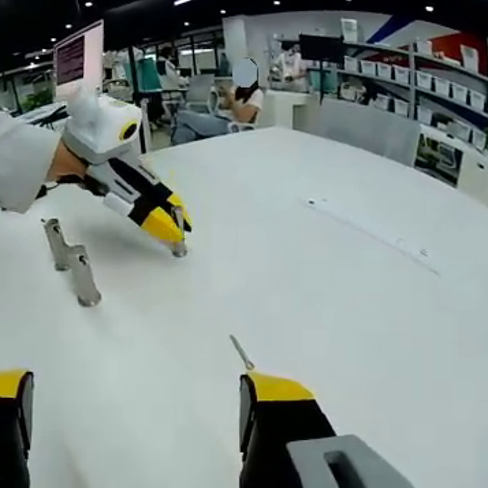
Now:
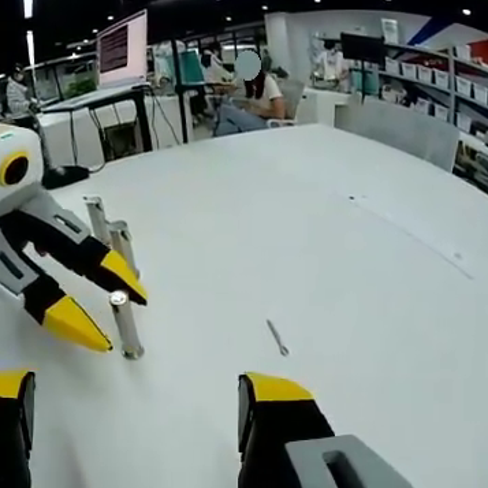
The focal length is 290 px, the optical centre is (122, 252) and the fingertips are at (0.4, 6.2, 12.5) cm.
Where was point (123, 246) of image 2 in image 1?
[82, 271]
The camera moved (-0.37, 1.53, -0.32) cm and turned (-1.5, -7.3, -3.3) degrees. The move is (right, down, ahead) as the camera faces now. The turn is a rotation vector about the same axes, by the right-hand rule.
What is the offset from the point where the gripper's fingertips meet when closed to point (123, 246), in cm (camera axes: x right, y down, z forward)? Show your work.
Match in image 1: (82, 271)
Lens distortion: small
Corrected for the turn = (82, 271) rotated by (1.5, 7.3, 3.3) degrees = (118, 262)
Disparity in y = 262 - 246 = 16 px
Pixels from centre = 262 - 252 = 10 px
Depth = (focal length * move down - pixels from centre * move ahead) / disparity = (290 * 1.53 - 10 * (-0.32)) / 16 = (443.7 - (-3.2)) / 16 = 446.9 / 16 = 27.9 cm
Right of the camera = (x - centre x) * depth / focal length = (123 - 122) * 27.9 / 290 = 0.1 cm
Down from the camera = (y - centre y) * depth / focal length = (246 - 252) * 27.9 / 290 = -0.6 cm
Offset = (right, down, depth) - fingertips = (0.1, -0.6, 27.9) - (0.4, 6.2, 12.5) = (-0.3, -6.8, 15.4) cm
Is that point where the fingertips would close? no
